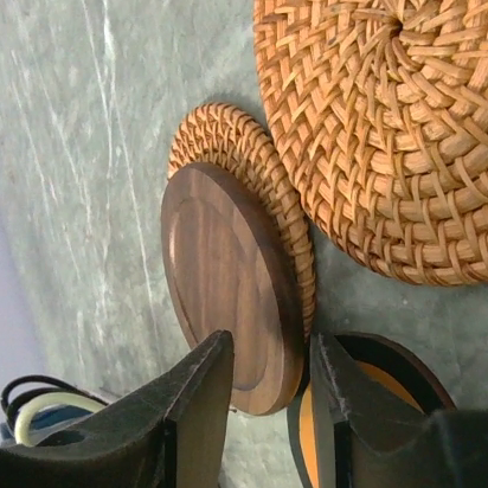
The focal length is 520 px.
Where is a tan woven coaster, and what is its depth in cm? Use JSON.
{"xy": [482, 116], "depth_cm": 9.0}
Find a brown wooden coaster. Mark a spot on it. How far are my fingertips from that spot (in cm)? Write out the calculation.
Where the fingertips would meet: at (271, 341), depth ~ 14.9 cm
Brown wooden coaster: at (231, 278), depth ~ 16.7 cm
Forward = object depth - fingertip depth = 16.7 - 14.9 = 1.8 cm
Right of the fingertips ~ -1.4 cm
Down from the fingertips ~ -1.8 cm
Distance = sqrt(forward**2 + right**2 + down**2) = sqrt(1.8**2 + (-1.4)**2 + (-1.8)**2) = 2.9 cm
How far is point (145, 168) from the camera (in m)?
0.249
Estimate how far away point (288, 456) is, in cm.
19.9
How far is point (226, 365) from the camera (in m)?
0.136
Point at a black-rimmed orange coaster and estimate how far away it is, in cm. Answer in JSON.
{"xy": [391, 365], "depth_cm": 13.3}
